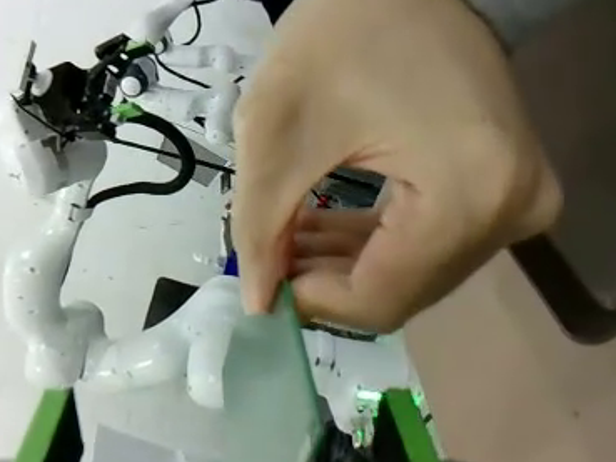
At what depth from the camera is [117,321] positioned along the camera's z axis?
12.429ft

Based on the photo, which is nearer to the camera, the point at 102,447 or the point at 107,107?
the point at 107,107

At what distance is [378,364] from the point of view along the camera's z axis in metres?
1.043

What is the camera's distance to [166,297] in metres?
3.514

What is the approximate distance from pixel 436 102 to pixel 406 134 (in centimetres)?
1.2

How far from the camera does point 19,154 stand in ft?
2.530

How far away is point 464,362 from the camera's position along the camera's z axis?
0.686 m

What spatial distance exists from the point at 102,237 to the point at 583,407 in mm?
3413

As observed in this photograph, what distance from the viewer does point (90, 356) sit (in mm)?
1049

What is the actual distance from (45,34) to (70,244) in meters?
2.431

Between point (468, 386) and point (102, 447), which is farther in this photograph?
point (102, 447)

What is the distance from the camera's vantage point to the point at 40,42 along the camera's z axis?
115.44 inches

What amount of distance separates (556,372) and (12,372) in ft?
10.064

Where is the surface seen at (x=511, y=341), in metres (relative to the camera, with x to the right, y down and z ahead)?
(0.222, 0.116, 0.614)

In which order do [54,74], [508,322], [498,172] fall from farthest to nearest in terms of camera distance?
[54,74]
[508,322]
[498,172]

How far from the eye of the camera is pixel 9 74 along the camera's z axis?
9.798 feet

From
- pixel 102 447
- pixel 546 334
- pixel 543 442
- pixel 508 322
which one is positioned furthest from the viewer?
pixel 102 447

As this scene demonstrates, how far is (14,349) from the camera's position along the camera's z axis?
10.005 feet

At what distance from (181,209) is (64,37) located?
3.991ft

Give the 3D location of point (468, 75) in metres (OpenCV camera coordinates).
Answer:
(0.045, -0.042, 0.158)

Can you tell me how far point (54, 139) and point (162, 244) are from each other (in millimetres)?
2845

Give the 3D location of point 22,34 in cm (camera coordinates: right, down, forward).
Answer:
(-152.7, -109.4, 288.3)
